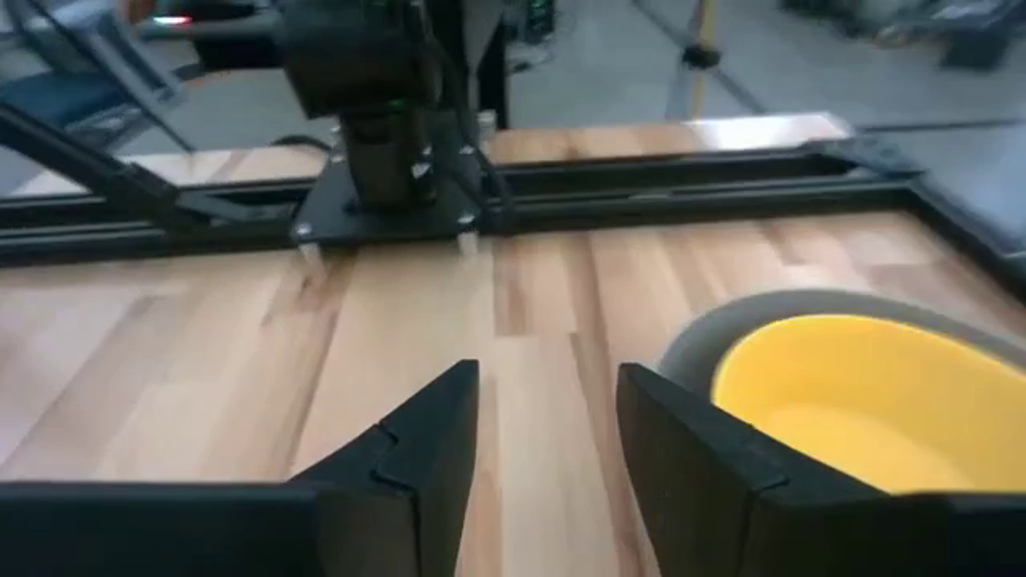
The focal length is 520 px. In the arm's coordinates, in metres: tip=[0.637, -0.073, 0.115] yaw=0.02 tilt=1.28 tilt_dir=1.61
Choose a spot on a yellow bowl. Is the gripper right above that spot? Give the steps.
Yellow bowl: pixel (860, 387)
Spot straight below the gripper: below the picture
Error right in the picture ≈ 0.122 m
Error up in the picture ≈ 0.063 m
Picture right, in the arm's axes = (cos(yaw), sin(yaw)) = (cos(0.02), sin(0.02)) = (1.000, 0.020)
Picture up, in the arm's axes = (-sin(yaw), cos(yaw)) = (-0.020, 1.000)
Move = error right × picture right + error up × picture up = 0.122 × (1.000, 0.020) + 0.063 × (-0.020, 1.000) = (0.121, 0.065) m
Goal = tip + move = (0.637, -0.073) + (0.121, 0.065) = (0.758, -0.008) m
Length of the move = √(0.121² + 0.065²) = 0.137 m
Lined up (within 0.02 m)? 0.137 ≥ 0.02, so no
